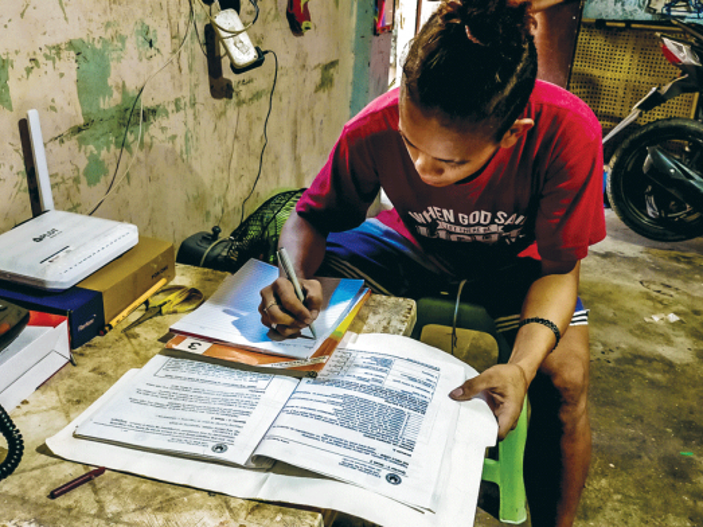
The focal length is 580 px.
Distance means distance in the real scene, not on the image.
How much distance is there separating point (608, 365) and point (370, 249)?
3.67 ft

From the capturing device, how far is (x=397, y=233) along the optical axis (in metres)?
1.45

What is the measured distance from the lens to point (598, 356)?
206 centimetres

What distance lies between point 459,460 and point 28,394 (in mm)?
566

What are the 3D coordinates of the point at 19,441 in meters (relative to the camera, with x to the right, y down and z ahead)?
(-0.37, 0.20, 0.68)

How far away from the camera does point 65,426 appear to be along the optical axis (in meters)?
0.74

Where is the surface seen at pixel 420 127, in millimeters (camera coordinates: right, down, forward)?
(111, -219, 926)

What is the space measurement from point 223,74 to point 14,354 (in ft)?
4.16

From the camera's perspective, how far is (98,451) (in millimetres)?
687

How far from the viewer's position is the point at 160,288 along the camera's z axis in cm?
108

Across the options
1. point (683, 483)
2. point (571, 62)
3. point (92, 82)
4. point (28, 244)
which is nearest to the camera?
point (28, 244)

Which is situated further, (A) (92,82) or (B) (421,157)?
(A) (92,82)

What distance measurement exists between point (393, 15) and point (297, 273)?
2713 millimetres

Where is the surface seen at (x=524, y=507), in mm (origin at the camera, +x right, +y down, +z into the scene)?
(407, 571, 1332)

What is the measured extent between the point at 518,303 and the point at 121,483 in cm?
89

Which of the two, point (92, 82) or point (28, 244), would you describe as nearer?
point (28, 244)

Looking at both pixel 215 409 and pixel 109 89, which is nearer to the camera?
pixel 215 409

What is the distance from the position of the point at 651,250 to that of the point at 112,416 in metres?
3.01

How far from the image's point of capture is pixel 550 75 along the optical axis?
402cm

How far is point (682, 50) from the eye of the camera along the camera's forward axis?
2.63 meters

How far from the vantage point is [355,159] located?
1253 mm

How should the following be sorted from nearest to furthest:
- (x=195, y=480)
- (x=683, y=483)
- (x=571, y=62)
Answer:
(x=195, y=480) → (x=683, y=483) → (x=571, y=62)

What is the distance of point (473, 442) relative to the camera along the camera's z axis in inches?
28.6
